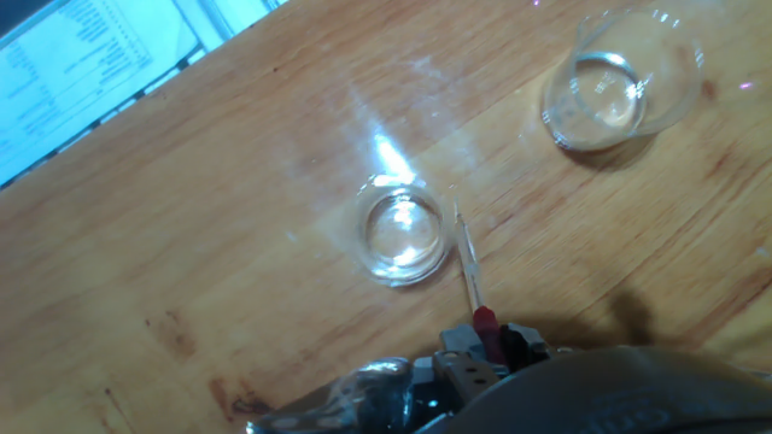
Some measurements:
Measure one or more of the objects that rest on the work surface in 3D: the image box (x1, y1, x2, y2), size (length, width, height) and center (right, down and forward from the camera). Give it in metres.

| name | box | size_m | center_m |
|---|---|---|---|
| clear glass beaker | [542, 8, 703, 151] | [0.136, 0.100, 0.095] | [0.180, -0.112, 0.387] |

